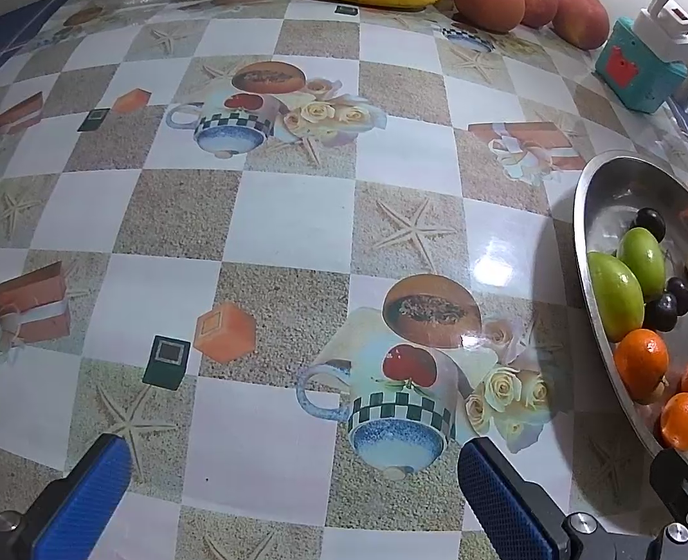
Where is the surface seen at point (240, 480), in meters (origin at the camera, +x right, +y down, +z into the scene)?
(-0.045, 0.089, 0.155)

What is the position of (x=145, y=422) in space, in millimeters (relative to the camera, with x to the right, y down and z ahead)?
(-92, 66, 160)

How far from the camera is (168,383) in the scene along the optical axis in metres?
0.17

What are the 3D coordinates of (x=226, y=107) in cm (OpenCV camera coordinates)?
(-7.7, -12.1, 24.6)

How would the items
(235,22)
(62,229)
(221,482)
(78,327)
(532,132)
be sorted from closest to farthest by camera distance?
1. (221,482)
2. (78,327)
3. (62,229)
4. (532,132)
5. (235,22)

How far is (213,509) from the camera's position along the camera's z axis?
148 mm

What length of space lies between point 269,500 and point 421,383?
3.50 inches

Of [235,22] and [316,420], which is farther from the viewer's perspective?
[235,22]

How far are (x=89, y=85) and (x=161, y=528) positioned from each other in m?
0.33

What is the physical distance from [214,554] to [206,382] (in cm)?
8.2

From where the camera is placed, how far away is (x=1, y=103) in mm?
245

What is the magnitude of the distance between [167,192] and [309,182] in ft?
0.28

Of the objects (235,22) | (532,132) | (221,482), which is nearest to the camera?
(221,482)

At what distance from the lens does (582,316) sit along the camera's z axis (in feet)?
0.69

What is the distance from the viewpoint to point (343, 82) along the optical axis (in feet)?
0.87

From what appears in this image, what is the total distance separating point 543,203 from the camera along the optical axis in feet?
0.79

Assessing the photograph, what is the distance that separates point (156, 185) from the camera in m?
0.22

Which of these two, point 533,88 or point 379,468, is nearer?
point 379,468

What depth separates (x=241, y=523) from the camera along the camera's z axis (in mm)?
147

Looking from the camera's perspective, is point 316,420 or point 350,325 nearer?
point 316,420

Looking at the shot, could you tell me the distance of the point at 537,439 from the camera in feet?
0.58

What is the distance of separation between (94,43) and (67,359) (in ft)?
1.02

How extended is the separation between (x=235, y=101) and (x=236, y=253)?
123mm
